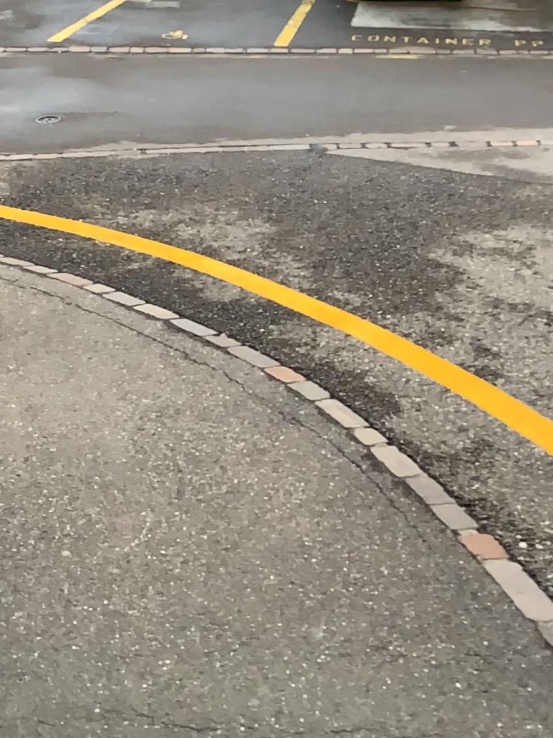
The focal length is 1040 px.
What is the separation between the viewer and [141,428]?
12.4 ft

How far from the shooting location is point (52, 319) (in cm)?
465

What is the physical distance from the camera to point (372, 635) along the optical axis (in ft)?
9.24

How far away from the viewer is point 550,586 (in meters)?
2.99

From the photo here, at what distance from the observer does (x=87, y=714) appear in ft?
8.50

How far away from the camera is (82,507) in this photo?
334 cm

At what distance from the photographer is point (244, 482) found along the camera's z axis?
3.47 meters

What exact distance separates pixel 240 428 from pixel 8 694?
1377 mm

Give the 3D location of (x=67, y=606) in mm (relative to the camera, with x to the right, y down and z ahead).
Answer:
(-564, 634, 2928)

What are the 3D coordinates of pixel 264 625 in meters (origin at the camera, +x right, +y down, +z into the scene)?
(-0.03, 0.67, 2.86)

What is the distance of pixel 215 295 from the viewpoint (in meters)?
4.90

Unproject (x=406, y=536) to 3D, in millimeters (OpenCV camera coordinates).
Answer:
(395, 502, 3204)

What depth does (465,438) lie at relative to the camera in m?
3.75
